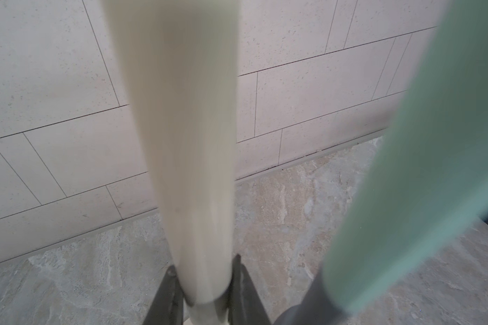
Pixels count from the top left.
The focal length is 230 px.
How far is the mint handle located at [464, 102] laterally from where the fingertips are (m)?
0.038 to the right

